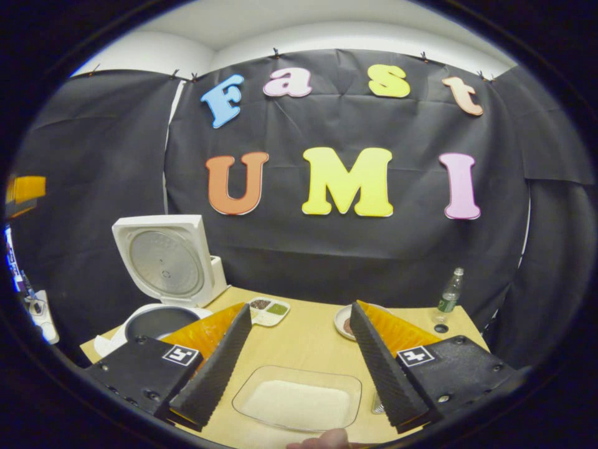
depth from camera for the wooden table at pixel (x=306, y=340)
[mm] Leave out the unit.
495
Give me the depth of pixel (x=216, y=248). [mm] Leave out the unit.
872
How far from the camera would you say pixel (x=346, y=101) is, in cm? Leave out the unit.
71.8
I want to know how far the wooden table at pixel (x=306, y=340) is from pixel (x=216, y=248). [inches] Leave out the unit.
24.0
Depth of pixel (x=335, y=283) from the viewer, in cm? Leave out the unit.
77.0
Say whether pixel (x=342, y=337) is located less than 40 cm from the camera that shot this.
no
